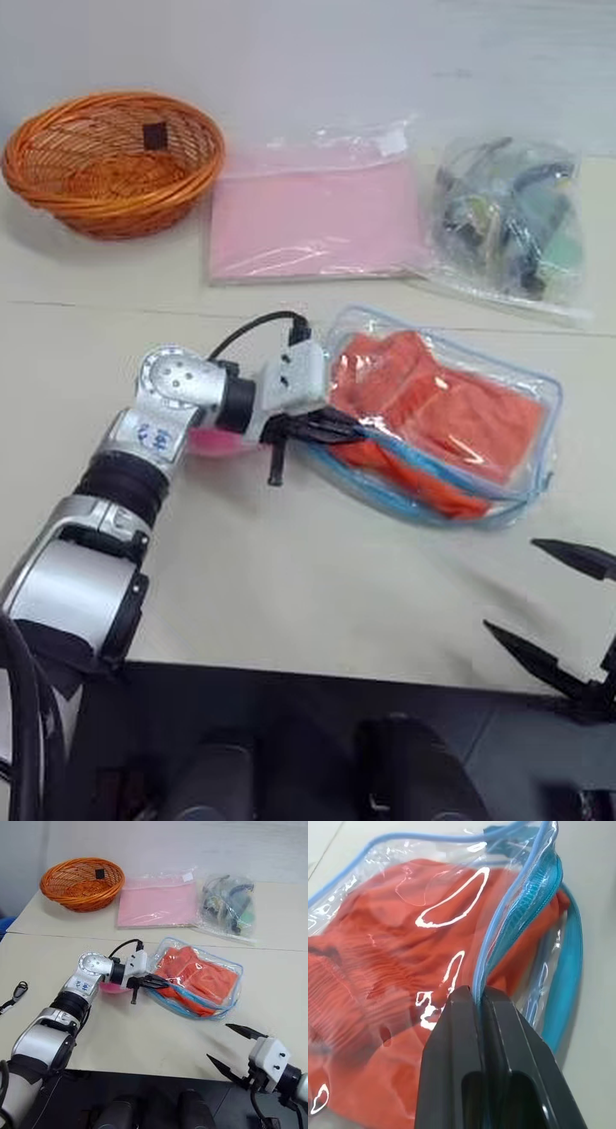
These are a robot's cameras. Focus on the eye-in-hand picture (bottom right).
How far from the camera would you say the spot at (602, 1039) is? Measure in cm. Depth: 13.6 centimetres.
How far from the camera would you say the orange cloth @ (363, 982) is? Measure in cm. Depth: 13.5 centimetres.
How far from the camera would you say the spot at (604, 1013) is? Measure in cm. Depth: 14.3 centimetres.
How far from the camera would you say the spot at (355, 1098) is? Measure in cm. Depth: 11.3 centimetres.
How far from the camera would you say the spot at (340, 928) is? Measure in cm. Depth: 16.6 centimetres.
